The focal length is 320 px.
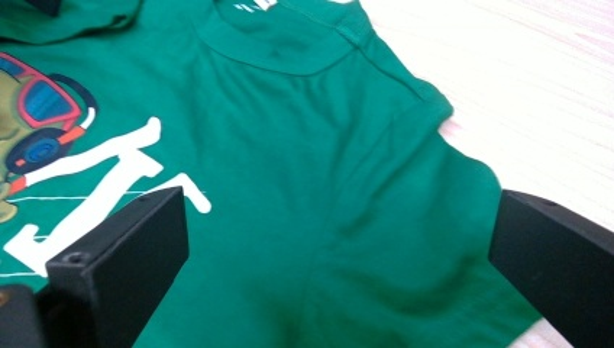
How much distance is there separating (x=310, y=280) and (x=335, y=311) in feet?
0.052

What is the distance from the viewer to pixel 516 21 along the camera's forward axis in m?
0.224

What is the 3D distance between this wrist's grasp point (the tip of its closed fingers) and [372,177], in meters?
0.052

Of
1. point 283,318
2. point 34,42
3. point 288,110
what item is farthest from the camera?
point 34,42

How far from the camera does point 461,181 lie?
6.21 inches

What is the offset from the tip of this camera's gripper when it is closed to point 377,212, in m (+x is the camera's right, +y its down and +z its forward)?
(0.025, 0.012, 0.037)

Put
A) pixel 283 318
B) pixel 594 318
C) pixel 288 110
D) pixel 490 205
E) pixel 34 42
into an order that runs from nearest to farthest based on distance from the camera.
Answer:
pixel 594 318 < pixel 283 318 < pixel 490 205 < pixel 288 110 < pixel 34 42

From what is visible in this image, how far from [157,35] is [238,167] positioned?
0.119m

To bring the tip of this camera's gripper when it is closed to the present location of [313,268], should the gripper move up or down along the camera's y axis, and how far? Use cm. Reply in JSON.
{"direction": "down", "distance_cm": 3.5}

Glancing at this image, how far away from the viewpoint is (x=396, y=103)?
0.595ft

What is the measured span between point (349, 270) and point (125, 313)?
3.72 inches

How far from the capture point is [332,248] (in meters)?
0.142

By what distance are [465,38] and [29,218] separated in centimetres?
27.2

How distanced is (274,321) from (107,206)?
9.6 centimetres

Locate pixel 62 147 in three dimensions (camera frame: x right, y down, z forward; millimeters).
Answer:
(-129, -14, 165)

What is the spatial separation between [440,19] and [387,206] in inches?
6.12

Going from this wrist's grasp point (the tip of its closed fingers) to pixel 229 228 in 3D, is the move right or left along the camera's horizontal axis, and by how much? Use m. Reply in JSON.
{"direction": "left", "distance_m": 0.044}

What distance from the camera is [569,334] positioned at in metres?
0.065

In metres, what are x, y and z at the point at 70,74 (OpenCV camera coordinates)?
(-0.143, -0.060, 0.189)

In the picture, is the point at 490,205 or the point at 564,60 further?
the point at 564,60

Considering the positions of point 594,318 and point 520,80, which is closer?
point 594,318

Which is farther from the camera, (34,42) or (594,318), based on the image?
(34,42)

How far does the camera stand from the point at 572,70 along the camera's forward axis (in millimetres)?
201

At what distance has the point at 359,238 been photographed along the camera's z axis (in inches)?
5.67

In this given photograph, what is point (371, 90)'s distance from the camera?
0.186 m

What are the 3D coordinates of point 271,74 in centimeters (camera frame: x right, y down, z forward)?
(-2.1, -6.0, 19.1)

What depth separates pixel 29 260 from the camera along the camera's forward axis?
137 mm
